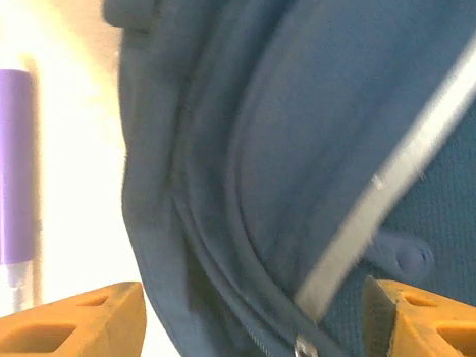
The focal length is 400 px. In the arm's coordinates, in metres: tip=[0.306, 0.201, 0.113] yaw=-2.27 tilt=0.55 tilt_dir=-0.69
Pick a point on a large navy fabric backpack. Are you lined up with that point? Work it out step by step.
Large navy fabric backpack: at (352, 85)
Where the gripper would land: (257, 269)
Gap right in the picture ~ 0.030 m
Gap up in the picture ~ 0.059 m
Picture right, in the arm's axes = (cos(yaw), sin(yaw)) = (cos(-2.27), sin(-2.27)) = (-0.644, -0.765)
Picture up, in the arm's axes = (-sin(yaw), cos(yaw)) = (0.765, -0.644)
Move = gap right * picture right + gap up * picture up = 0.030 * (-0.644, -0.765) + 0.059 * (0.765, -0.644) = (0.026, -0.061) m
Goal = tip + move = (0.306, 0.201) + (0.026, -0.061) = (0.332, 0.140) m
Distance to move = sqrt(0.026**2 + (-0.061)**2) = 0.066 m
Lined up (within 0.02 m)? 0.066 >= 0.02, so no
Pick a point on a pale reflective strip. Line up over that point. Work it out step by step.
Pale reflective strip: at (450, 103)
Where the gripper would land: (257, 269)
Gap right in the picture ~ 0.060 m
Gap up in the picture ~ 0.053 m
Picture right, in the arm's axes = (cos(yaw), sin(yaw)) = (cos(-2.27), sin(-2.27)) = (-0.644, -0.765)
Picture up, in the arm's axes = (-sin(yaw), cos(yaw)) = (0.765, -0.644)
Move = gap right * picture right + gap up * picture up = 0.060 * (-0.644, -0.765) + 0.053 * (0.765, -0.644) = (0.002, -0.080) m
Goal = tip + move = (0.306, 0.201) + (0.002, -0.080) = (0.308, 0.121) m
Distance to move = sqrt(0.002**2 + (-0.080)**2) = 0.080 m
Already lined up (within 0.02 m)? 0.080 >= 0.02, so no
